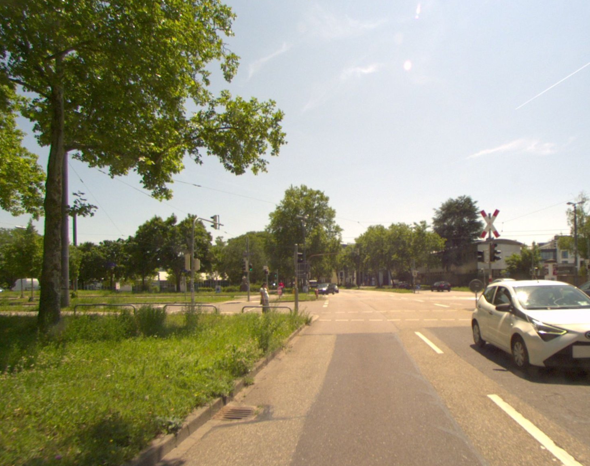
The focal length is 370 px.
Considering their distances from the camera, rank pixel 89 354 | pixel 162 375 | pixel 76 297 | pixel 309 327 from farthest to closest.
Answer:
pixel 76 297 > pixel 309 327 > pixel 89 354 > pixel 162 375

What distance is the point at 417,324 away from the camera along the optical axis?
11883mm

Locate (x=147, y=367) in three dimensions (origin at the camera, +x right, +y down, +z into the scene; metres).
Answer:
(-2.38, 2.26, 6.48)

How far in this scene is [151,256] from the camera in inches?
2531

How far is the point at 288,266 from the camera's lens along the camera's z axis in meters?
65.5

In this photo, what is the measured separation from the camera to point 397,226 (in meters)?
75.4

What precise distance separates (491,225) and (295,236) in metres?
47.8

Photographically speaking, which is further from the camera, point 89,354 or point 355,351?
point 355,351

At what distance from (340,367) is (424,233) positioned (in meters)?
61.0

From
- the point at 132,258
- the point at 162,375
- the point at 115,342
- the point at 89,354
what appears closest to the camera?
the point at 162,375

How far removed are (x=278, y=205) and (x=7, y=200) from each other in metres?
46.1

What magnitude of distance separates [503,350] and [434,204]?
69.3 metres

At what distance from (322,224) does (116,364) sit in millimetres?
58827

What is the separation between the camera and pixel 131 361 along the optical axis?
693cm

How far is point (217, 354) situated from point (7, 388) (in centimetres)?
280

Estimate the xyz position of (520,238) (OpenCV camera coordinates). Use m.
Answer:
(43.94, 0.64, 65.13)

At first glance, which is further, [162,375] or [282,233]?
[282,233]

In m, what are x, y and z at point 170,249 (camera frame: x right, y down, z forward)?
(-17.37, 2.81, 58.49)

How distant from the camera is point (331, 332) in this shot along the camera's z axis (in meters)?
11.7

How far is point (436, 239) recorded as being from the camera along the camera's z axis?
62.9m

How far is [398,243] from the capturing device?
74.6 meters

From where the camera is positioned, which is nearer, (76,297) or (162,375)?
(162,375)

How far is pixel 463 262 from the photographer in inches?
2566
